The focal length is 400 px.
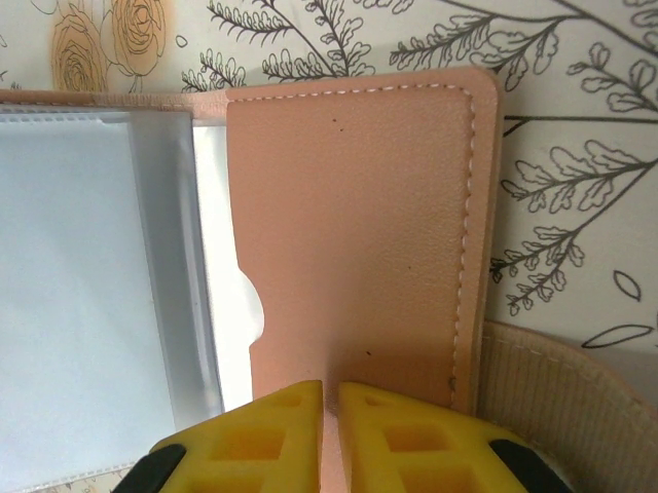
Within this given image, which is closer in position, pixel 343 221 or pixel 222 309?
pixel 343 221

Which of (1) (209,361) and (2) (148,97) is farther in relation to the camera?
(1) (209,361)

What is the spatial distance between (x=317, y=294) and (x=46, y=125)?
6.9cm

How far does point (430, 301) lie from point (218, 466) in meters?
0.04

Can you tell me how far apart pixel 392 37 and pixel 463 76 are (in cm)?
1.7

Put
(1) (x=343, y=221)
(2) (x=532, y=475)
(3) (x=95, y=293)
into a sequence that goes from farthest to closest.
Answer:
1. (3) (x=95, y=293)
2. (1) (x=343, y=221)
3. (2) (x=532, y=475)

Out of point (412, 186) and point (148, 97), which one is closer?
point (412, 186)

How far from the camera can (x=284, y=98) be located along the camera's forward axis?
0.264ft

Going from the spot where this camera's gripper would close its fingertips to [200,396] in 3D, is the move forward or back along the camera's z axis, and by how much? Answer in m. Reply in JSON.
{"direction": "forward", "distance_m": 0.026}

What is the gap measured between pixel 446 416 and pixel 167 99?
9.3cm

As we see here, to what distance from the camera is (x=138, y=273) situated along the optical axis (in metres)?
0.10

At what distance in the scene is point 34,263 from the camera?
9.5 cm

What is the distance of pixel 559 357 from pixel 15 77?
0.704 feet

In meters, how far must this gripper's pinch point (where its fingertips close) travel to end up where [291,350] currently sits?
0.01

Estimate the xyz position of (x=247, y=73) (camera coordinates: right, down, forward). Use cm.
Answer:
(-1.9, -3.9, 9.1)

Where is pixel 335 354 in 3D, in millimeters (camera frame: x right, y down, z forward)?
(1, 24, 88)

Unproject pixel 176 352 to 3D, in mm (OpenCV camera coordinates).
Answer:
(-44, 30, 113)

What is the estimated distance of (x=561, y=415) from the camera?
67 millimetres

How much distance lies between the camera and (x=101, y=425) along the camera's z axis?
0.368ft

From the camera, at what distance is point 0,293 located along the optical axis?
0.10 metres

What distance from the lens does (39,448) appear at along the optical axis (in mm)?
108

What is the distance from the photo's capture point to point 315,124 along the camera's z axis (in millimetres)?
77

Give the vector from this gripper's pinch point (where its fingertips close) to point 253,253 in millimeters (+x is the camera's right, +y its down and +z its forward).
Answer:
(-20, -34, 1)

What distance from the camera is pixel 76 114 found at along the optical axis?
0.09 metres

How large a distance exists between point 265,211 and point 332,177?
0.065 feet

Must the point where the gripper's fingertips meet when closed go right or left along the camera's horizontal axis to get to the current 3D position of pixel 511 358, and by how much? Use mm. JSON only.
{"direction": "right", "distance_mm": 30}

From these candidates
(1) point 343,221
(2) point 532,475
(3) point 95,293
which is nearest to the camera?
(2) point 532,475
